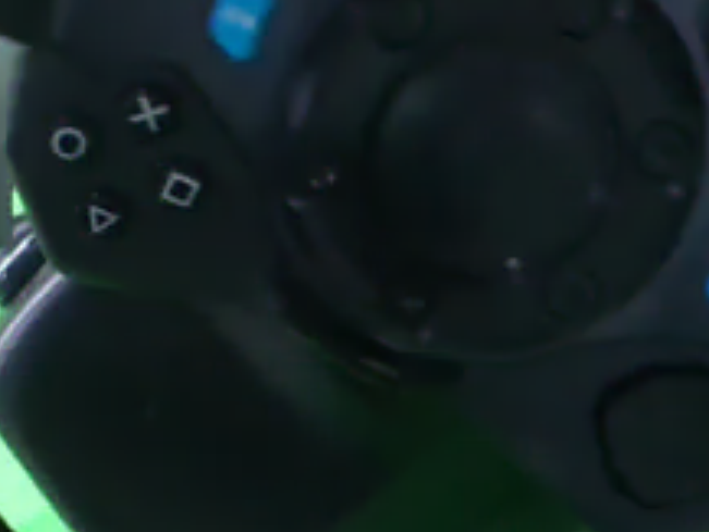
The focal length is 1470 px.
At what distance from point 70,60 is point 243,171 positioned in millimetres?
34

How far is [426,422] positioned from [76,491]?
8.3 centimetres

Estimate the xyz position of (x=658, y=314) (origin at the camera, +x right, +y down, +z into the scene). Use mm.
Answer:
(51, 8, 256)

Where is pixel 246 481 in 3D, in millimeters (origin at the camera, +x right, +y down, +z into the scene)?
(-25, 50, 338)

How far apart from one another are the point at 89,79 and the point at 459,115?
0.061m

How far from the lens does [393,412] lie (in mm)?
333

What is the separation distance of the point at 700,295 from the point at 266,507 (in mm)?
126

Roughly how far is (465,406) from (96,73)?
87 mm

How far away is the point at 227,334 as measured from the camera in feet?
1.065

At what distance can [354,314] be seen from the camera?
25.7 cm

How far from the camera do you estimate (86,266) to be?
25.4cm

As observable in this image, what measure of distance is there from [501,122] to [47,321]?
12.8cm

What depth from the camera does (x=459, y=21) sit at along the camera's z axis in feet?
0.784

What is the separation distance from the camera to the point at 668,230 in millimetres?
251

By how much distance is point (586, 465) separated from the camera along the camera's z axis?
0.267 m

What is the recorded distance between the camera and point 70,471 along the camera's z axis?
0.336m

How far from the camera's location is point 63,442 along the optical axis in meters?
0.334

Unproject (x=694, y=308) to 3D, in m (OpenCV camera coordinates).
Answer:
(0.057, 0.007, 0.256)
